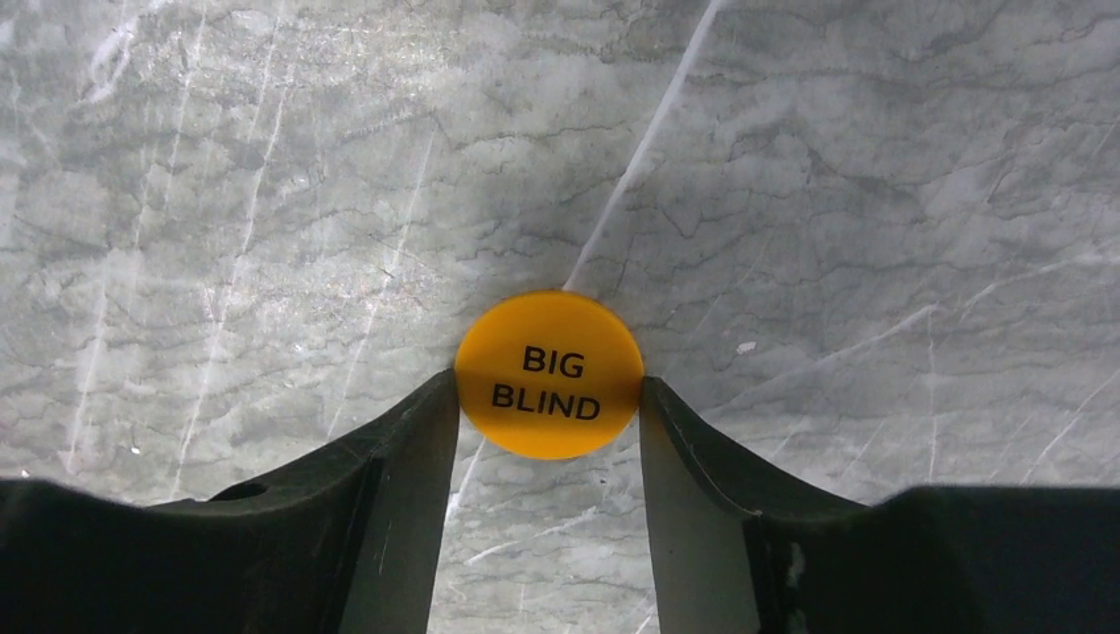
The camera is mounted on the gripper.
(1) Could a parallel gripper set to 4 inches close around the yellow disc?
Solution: Yes
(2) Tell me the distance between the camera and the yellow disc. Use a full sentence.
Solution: The camera sees the yellow disc at a depth of 5.7 inches.
